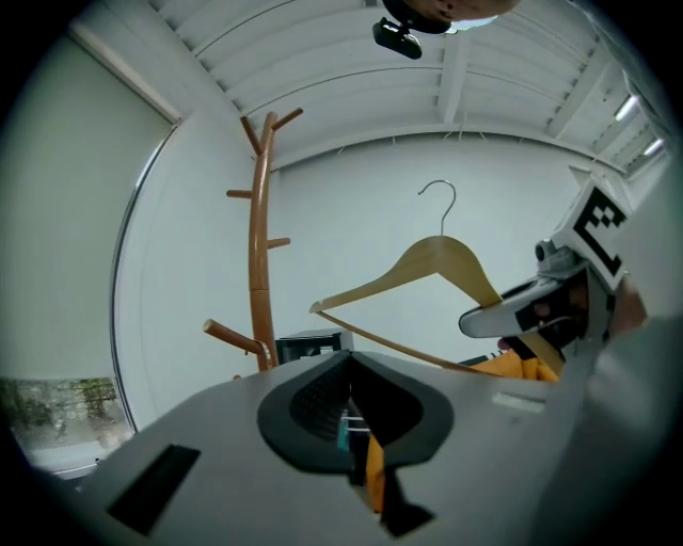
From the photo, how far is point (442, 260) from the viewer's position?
166 mm

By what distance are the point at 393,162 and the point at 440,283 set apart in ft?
3.945

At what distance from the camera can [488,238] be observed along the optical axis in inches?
41.12

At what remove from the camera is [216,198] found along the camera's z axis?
906 millimetres

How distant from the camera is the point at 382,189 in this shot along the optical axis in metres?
1.335

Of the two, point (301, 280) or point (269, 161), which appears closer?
point (269, 161)

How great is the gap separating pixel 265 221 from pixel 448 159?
1816 millimetres

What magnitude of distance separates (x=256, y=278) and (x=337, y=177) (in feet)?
5.110

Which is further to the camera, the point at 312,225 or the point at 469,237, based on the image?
the point at 312,225

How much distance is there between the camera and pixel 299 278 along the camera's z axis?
4.473 feet

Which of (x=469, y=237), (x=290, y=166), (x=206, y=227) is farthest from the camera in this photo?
(x=290, y=166)

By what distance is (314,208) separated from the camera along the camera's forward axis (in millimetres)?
1460

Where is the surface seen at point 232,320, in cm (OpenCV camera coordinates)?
(-73.1, 31.8, 90.6)

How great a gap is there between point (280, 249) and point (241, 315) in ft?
2.318

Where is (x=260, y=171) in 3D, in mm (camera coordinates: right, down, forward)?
(-171, -208, 278)

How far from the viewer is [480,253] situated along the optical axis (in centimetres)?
104.6

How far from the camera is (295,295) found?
1.344 m

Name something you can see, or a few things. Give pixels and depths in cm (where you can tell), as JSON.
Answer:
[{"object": "whole hanger", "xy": [438, 262]}, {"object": "stand", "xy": [258, 245], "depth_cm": 24.8}]
